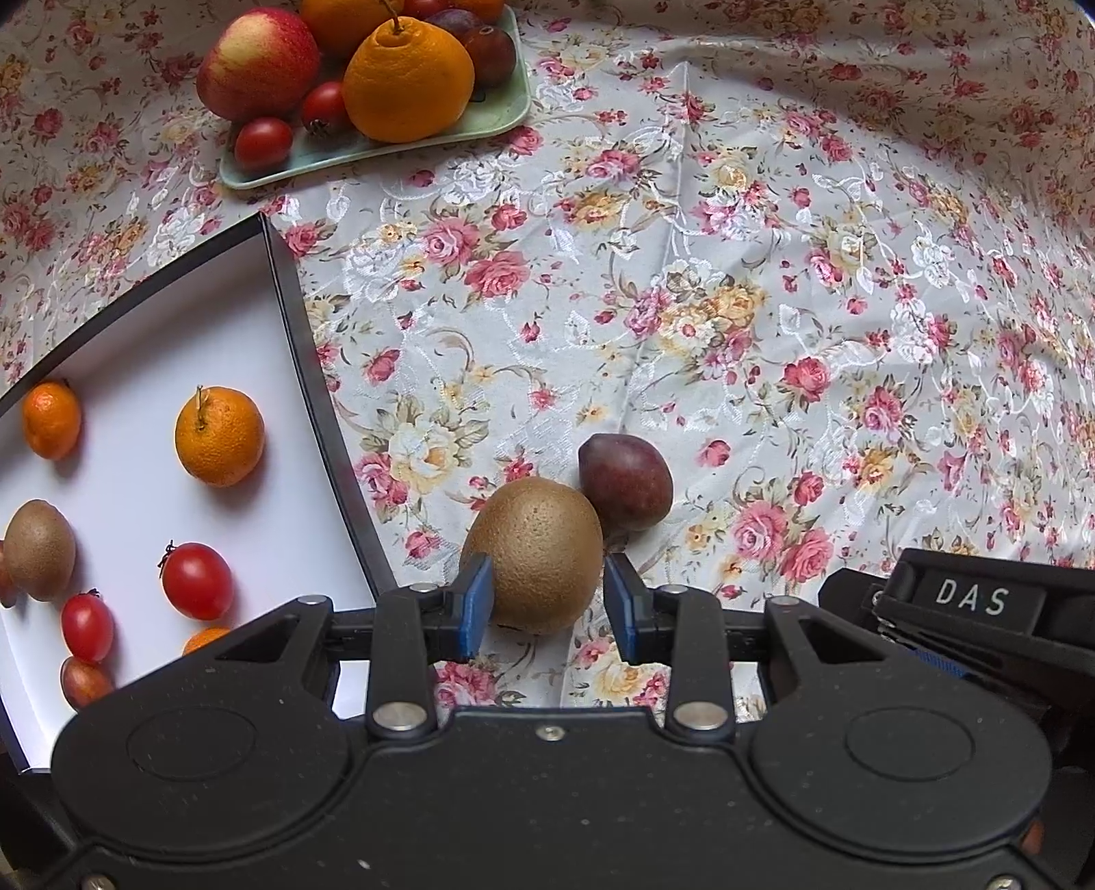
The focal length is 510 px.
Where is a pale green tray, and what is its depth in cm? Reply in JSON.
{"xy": [504, 106], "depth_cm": 24.2}
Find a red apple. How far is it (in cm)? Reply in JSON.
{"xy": [260, 69], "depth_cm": 18.1}
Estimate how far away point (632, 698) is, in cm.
20.1
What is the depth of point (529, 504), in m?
0.175
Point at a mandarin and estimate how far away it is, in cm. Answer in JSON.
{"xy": [218, 428], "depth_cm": 17.4}
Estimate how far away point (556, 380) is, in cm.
22.0
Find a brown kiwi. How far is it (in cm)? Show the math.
Position in the image: (538, 526)
Endpoints: (510, 626), (557, 483)
Size in the image = √((557 − 510)² + (626 − 483)²) = 151 px
Real size ≈ 5.4 cm
Depth = focal length × real size ÷ size in the image = 510 × 5.4 ÷ 151 = 18.2 cm
